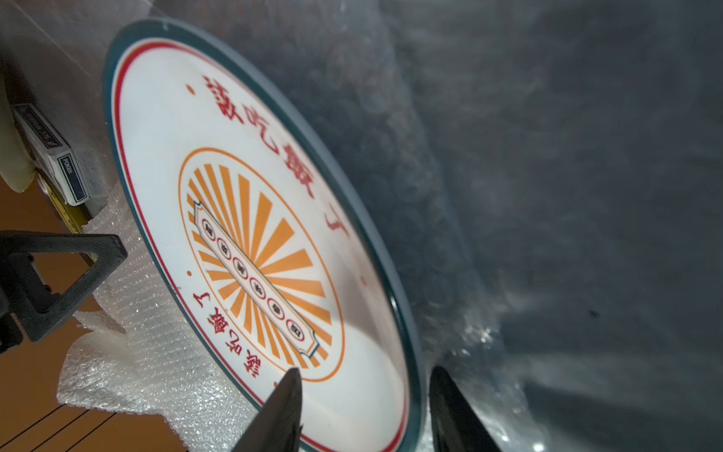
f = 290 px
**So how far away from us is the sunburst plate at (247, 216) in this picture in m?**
about 0.123 meters

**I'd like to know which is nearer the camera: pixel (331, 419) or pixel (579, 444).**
pixel (579, 444)

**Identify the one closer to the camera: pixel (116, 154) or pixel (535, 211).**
pixel (535, 211)

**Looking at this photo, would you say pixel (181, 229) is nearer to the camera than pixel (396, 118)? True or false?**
false

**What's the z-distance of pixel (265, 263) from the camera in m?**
about 0.130 meters

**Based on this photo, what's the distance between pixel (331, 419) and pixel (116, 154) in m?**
about 0.167 meters

